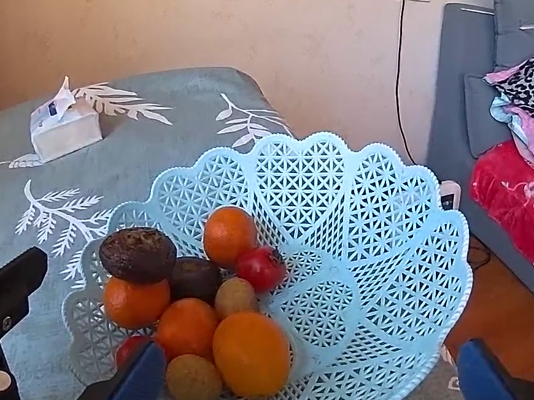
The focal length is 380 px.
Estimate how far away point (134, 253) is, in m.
0.173
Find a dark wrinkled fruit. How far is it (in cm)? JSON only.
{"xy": [138, 254], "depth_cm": 17.4}
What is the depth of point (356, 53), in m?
1.288
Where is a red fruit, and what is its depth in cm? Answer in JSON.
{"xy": [261, 268], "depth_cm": 21.7}
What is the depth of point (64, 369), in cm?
18.8
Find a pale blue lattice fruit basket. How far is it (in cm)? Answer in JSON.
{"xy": [361, 230], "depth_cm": 24.0}
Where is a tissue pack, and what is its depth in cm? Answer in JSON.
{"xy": [64, 126], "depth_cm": 39.0}
